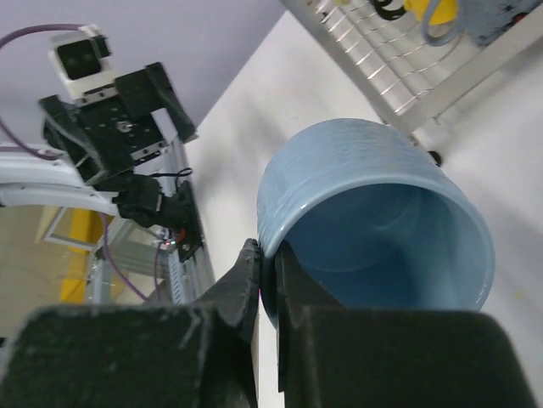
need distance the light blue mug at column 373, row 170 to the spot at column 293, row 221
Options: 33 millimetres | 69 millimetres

33 millimetres

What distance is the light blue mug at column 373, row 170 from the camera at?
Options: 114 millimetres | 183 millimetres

114 millimetres

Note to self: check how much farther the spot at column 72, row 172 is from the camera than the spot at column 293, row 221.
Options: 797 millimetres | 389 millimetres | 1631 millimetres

389 millimetres

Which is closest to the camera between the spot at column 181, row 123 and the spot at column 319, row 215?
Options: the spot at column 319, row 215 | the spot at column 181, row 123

the spot at column 319, row 215

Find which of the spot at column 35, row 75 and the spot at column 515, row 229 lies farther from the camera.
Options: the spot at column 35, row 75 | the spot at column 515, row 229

the spot at column 35, row 75

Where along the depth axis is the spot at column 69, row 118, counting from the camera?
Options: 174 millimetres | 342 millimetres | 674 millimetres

342 millimetres

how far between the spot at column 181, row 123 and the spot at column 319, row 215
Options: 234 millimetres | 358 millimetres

234 millimetres

